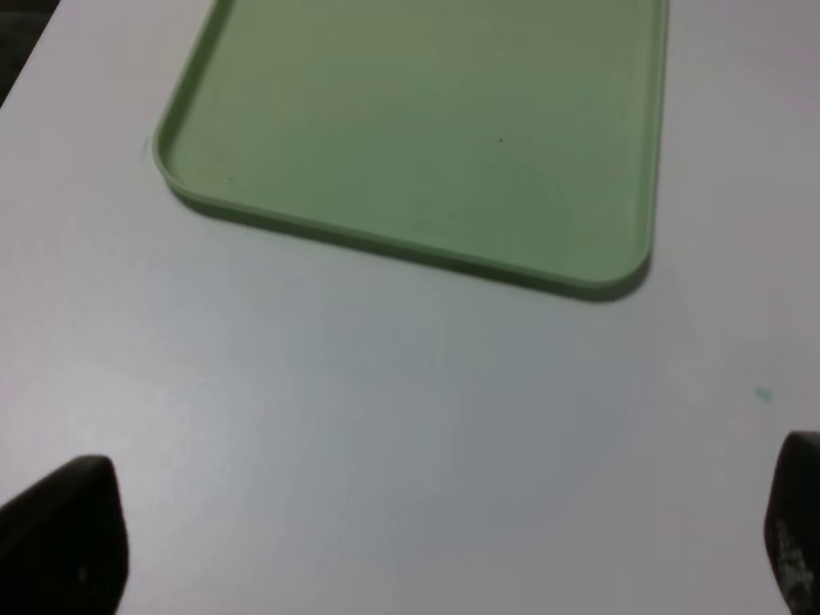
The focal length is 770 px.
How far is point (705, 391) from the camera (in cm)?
39.9
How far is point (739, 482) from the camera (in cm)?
10.4
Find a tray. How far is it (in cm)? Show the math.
Pixel: (436, 115)
Endpoints: (163, 121), (659, 151)
Size in pixels = √((659 - 163)² + (151 - 121)²) = 497 px
Physical size ≈ 28.2 cm
Depth = focal length × physical size / size in pixels = 770 × 28.2 / 497 = 43.7 cm
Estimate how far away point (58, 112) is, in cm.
43.2
